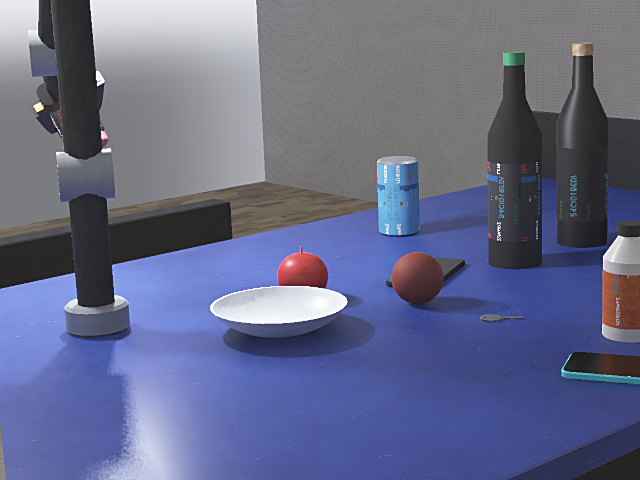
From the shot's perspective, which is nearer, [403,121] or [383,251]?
[383,251]

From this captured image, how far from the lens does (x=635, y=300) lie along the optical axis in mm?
1380

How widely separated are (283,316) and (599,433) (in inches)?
20.09

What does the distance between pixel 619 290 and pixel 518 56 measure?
17.32 inches

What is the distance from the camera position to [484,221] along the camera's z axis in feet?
6.728

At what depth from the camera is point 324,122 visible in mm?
6514

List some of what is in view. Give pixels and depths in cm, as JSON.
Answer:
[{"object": "can", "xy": [398, 196], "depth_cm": 194.3}, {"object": "bowl", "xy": [279, 310], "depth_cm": 155.0}]

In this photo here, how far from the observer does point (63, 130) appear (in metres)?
1.467

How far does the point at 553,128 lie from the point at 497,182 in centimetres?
70.7

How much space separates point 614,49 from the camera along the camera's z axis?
5.000 metres

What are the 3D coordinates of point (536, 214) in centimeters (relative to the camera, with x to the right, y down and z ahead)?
(30.4, -3.6, 172.5)

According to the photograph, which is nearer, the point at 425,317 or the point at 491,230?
the point at 425,317

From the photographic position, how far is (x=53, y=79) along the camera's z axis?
1636 mm

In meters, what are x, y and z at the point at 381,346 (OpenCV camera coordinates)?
(0.071, 0.123, 1.414)

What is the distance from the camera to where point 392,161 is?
193.8 cm

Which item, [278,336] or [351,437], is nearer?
[351,437]

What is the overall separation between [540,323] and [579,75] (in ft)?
1.612

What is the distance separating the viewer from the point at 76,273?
4.916 feet
